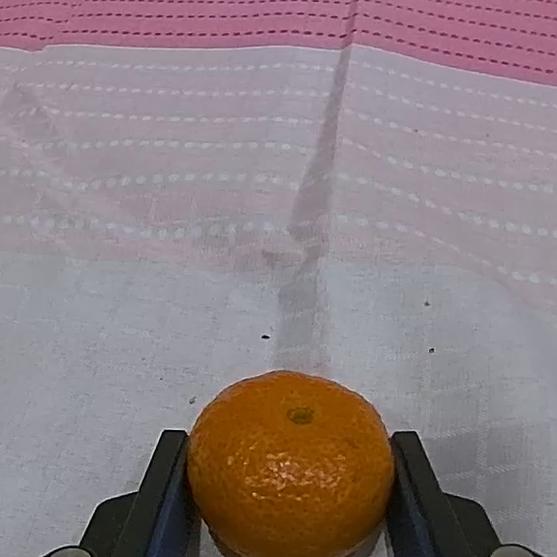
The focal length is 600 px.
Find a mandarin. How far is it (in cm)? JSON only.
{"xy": [292, 470], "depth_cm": 9.4}
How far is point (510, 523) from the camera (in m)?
0.115
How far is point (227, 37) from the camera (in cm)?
24.9
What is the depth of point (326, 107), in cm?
21.0
